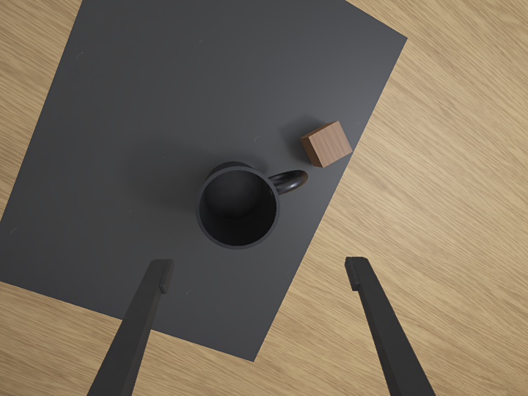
| finger-to-cube gap (centimeters) | 19.9 |
| side shift to align with the mug (centimeters; count left as positive) | 1.9 |
| the spot at pixel (515, 156) left-right relation to gripper | right |
